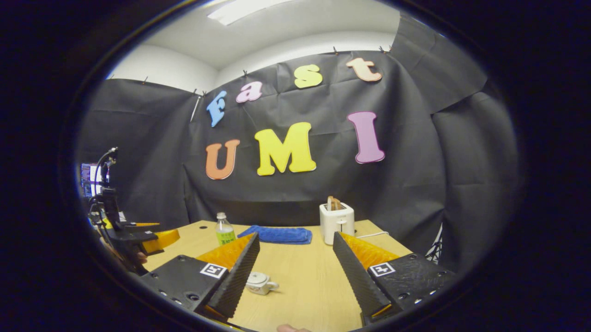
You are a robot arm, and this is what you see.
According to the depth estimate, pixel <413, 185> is 54 cm from the camera.
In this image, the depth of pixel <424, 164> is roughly 51 cm.
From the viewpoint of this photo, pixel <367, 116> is 65 cm away.
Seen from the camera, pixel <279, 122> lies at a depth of 84 cm.
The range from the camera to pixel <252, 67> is 127 cm.
